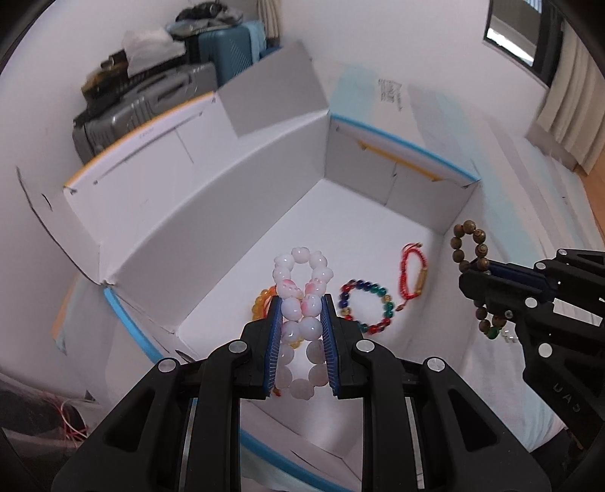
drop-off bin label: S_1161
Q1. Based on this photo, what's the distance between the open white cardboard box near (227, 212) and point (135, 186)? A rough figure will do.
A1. 22 centimeters.

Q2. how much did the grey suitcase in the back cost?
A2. can't tell from the photo

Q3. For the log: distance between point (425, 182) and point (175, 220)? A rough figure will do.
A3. 30 centimeters.

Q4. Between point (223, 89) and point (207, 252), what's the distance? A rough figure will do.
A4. 35 centimeters.

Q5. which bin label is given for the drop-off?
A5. S_1161

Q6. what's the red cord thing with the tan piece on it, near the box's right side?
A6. It looks like a red cord bracelet with a tan tube-shaped piece on it.

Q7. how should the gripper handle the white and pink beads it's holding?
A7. Keep a gentle, steady grip so the beads don't slip out or the string doesn't snap.

